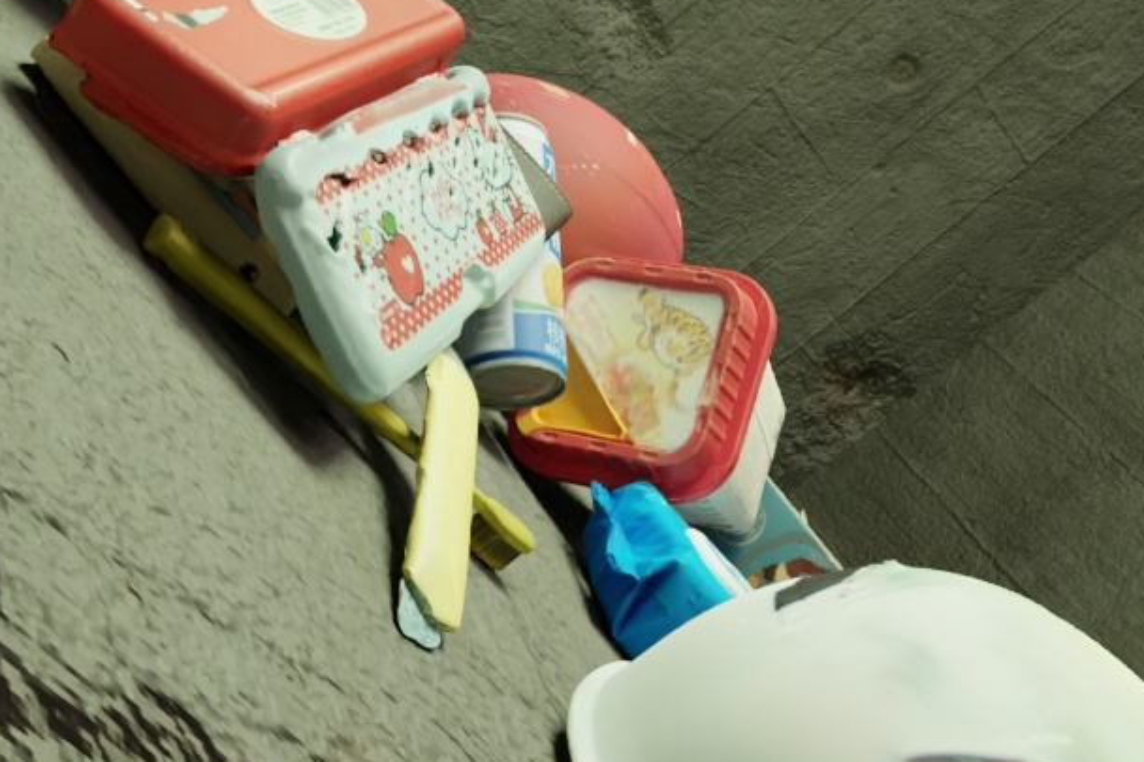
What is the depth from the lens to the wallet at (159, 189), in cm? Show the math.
Edge pixels: (35, 44), (291, 314)
Physical span across the view ≈ 12.4 cm
Span in pixels = sqrt((291 - 35)^2 + (314 - 44)^2) = 372 px
Focal length ≈ 1730 px
Depth = focal length * physical span / span in pixels = 1730 * 12.4 / 372 = 57.7 cm
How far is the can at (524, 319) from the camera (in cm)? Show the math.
Edge pixels: (511, 112), (510, 411)
Physical span across the view ≈ 14.1 cm
Span in pixels = sqrt((511 - 510)^2 + (411 - 112)^2) = 299 px
Depth = focal length * physical span / span in pixels = 1730 * 14.1 / 299 = 81.6 cm
